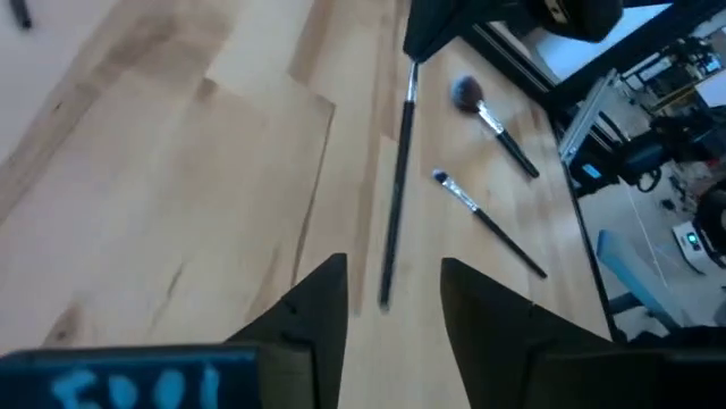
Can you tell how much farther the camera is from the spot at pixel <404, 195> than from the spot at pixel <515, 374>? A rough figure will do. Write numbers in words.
Two hundred seventeen millimetres.
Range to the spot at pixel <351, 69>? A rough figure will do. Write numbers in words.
Three hundred fourteen millimetres.
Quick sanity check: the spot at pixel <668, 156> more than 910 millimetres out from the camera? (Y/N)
N.
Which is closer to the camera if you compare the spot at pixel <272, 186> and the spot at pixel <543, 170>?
The spot at pixel <272, 186>.
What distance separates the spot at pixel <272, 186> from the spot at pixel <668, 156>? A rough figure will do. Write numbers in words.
Seven hundred twenty-nine millimetres.
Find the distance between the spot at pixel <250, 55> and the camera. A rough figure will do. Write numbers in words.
Two hundred fifty millimetres.
